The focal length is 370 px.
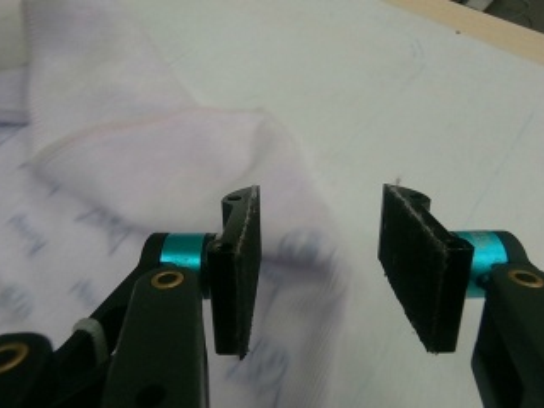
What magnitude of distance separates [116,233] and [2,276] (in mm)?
51

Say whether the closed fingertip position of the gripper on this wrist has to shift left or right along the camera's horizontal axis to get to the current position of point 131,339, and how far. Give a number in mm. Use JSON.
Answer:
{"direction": "left", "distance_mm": 33}

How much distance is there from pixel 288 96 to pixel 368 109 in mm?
49

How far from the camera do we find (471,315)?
5.66 inches

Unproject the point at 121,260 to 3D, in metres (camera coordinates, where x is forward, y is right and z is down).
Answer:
(0.169, -0.068, 0.026)

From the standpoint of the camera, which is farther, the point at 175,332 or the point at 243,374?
the point at 243,374

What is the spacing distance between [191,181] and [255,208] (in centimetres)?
10.0

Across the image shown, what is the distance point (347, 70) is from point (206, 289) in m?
0.20

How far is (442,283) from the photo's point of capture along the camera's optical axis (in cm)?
7.1

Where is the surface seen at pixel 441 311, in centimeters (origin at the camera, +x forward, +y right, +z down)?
(7.3, 3.4, 2.2)

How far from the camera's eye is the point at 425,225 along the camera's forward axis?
7.9 cm

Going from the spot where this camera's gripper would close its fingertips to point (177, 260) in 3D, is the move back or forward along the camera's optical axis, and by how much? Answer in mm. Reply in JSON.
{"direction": "back", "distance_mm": 34}

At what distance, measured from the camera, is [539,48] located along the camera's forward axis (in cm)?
25.9

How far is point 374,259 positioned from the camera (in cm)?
16.5

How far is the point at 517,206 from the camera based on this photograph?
177 mm

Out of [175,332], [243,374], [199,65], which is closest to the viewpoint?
[175,332]

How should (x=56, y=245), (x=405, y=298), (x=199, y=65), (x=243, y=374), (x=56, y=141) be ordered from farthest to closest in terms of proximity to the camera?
(x=199, y=65) → (x=56, y=141) → (x=56, y=245) → (x=243, y=374) → (x=405, y=298)

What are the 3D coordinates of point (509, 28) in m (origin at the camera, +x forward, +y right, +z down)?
(0.278, 0.184, -0.136)

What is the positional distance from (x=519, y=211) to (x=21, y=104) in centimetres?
28.7

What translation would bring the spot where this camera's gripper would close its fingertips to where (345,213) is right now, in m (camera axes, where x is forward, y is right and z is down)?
(0.066, 0.024, -0.002)

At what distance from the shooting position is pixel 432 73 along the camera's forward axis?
0.764 ft

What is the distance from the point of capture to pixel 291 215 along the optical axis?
17.6 centimetres

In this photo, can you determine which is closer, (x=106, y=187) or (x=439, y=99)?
(x=106, y=187)

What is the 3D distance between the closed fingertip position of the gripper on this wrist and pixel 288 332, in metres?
0.06

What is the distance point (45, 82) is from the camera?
0.23 metres

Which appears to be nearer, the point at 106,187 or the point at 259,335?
the point at 259,335

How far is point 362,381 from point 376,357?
0.41 inches
